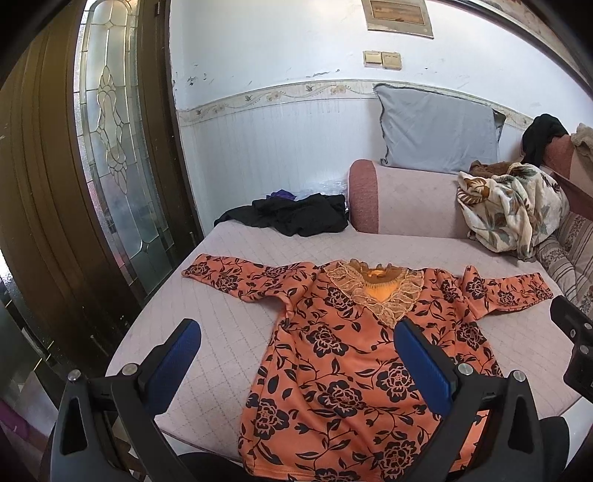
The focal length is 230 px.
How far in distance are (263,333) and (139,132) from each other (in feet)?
3.07

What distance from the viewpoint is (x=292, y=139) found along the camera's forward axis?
3.032ft

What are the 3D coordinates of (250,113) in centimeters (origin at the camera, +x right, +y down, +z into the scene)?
(-20.5, -64.4, 89.0)

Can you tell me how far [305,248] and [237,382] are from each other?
0.42 m

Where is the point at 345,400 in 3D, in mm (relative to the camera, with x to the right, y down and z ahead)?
(70, 201, 263)

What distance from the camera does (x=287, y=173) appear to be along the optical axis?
1.01 metres

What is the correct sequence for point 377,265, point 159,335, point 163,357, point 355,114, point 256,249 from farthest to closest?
point 355,114 → point 256,249 → point 377,265 → point 159,335 → point 163,357

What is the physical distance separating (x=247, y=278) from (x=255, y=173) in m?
0.68

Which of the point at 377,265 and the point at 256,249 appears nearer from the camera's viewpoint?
the point at 377,265

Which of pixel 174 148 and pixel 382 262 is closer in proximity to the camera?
pixel 382 262

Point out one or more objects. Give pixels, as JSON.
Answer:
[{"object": "tall leaded-glass door panel", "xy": [111, 155]}]

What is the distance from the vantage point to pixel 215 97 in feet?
2.83

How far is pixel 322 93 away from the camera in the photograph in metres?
0.78

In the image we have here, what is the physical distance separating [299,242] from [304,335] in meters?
0.36

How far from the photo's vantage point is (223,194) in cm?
115.7

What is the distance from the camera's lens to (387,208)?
69.7 cm

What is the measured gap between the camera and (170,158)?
91.3cm

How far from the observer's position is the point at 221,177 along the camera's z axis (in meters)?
1.10
